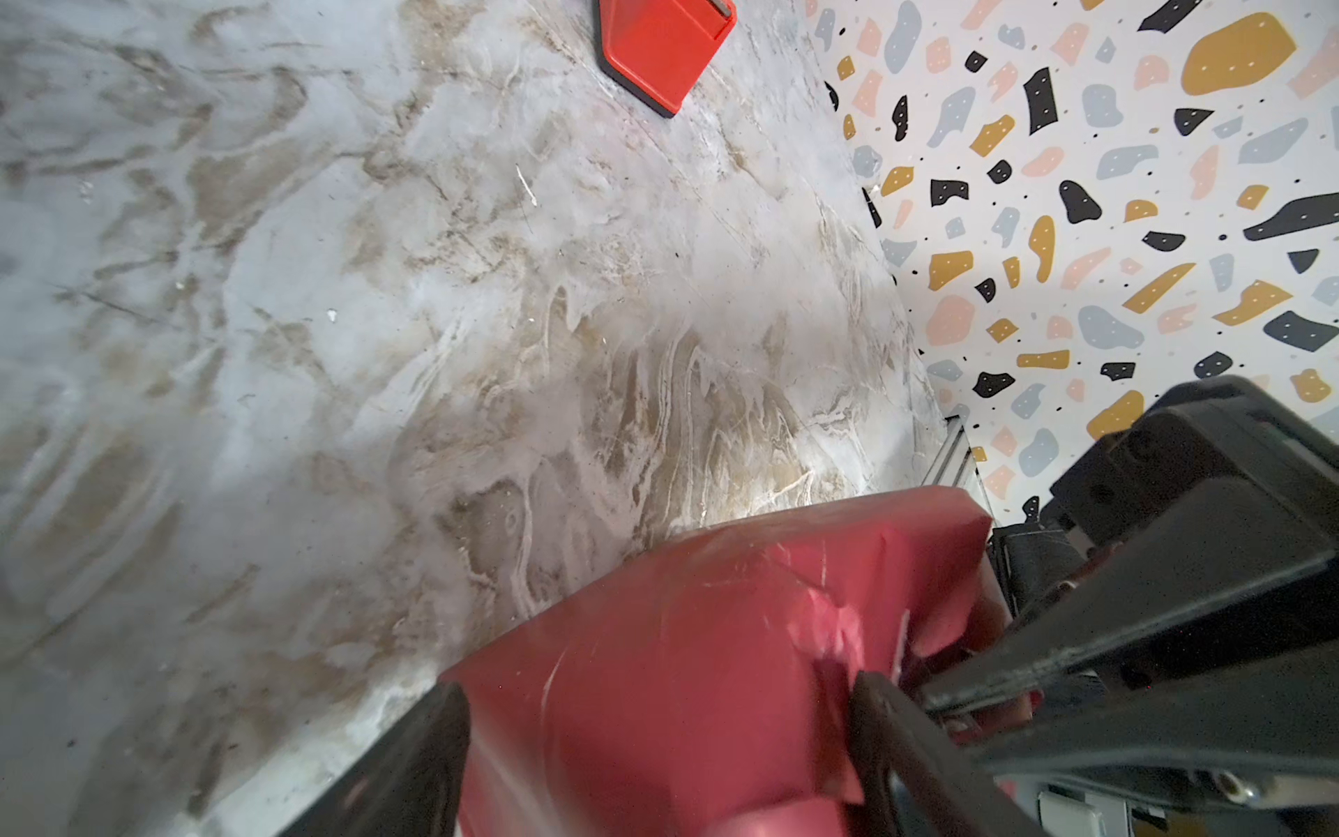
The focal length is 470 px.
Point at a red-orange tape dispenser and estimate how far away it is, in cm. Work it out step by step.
Pixel: (663, 51)
Opposite edges: (598, 58), (712, 58)
Span in pixels = 712 - 598 = 114 px
Physical span ≈ 6.8 cm
Distance from the camera = focal length × physical span / span in pixels = 470 × 6.8 / 114 = 28.0 cm
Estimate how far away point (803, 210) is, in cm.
43.5
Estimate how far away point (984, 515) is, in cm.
13.9
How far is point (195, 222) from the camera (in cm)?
13.9
